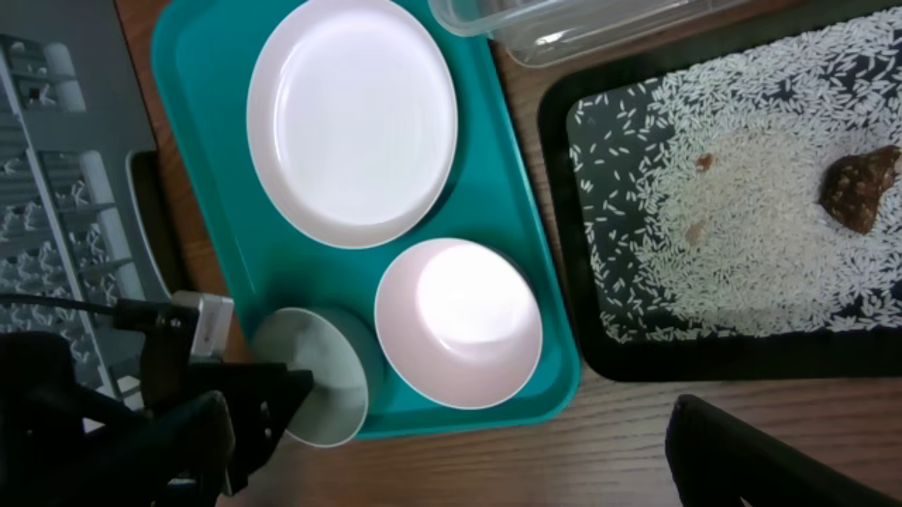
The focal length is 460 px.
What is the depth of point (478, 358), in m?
0.343
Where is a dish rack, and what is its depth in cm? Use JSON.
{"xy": [76, 255], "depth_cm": 38.5}
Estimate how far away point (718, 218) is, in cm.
27.2
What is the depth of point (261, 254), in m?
0.425
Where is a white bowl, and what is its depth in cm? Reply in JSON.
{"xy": [458, 318], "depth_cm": 34.9}
